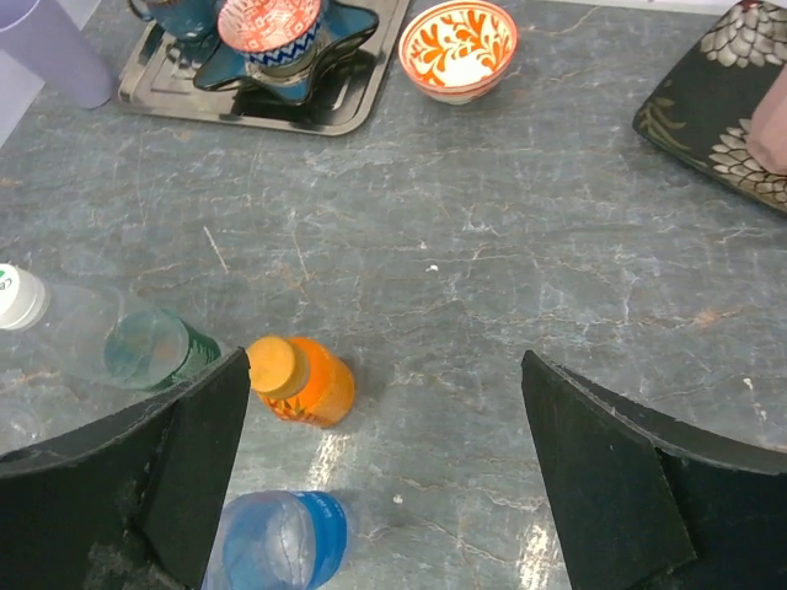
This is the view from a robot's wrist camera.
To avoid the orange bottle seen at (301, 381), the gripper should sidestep right.
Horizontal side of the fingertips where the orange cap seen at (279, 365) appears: left
